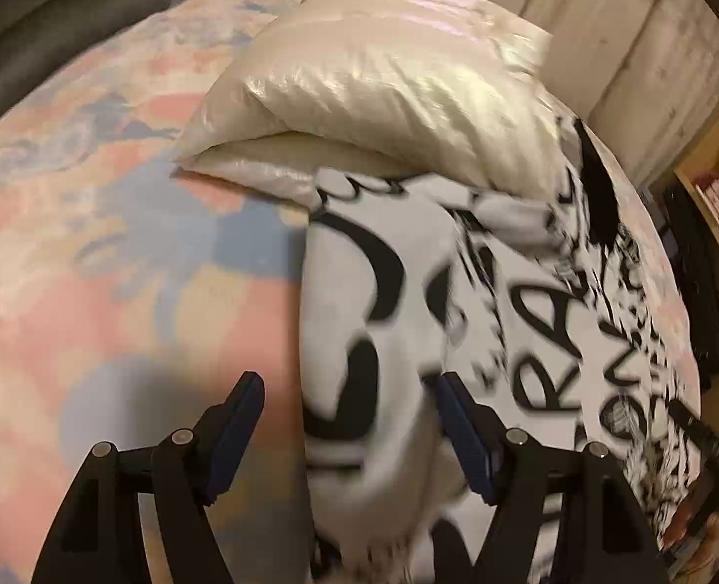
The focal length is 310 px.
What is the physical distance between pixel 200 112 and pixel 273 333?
16.7cm

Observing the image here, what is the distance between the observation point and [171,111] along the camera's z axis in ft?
0.698

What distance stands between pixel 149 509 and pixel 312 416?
9.8cm

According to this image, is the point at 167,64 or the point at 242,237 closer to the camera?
the point at 242,237

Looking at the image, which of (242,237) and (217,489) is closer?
(217,489)

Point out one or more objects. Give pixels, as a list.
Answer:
- bed (87, 277)
- cream pillow (384, 89)

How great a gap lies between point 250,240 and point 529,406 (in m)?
0.202

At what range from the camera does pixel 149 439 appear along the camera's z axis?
0.108m

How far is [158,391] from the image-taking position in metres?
0.120

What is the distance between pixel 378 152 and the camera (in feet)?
0.668

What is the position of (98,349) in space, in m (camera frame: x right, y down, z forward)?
(-0.137, 0.030, 0.115)

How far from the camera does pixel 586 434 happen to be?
0.169 metres

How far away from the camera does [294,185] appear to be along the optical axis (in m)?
0.196

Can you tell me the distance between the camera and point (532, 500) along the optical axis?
5.0 centimetres

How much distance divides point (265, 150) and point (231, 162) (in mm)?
25

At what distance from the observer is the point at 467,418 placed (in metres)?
0.087

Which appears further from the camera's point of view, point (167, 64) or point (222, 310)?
point (167, 64)

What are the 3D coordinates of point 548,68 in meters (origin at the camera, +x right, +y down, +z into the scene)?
(0.873, -1.028, 0.913)
